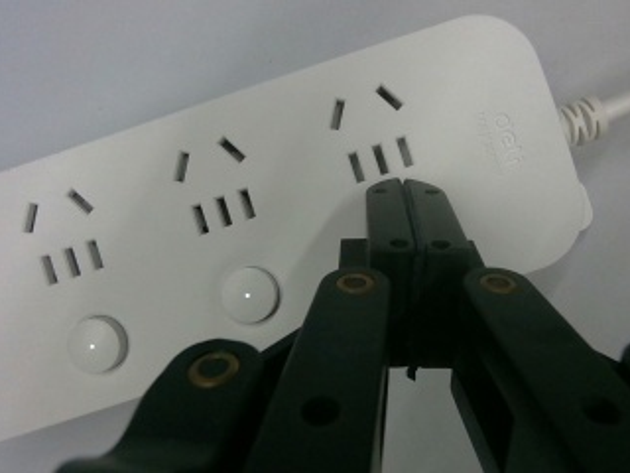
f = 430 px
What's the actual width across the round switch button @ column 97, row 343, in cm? About 1.6 cm
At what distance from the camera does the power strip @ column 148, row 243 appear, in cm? About 11.0 cm
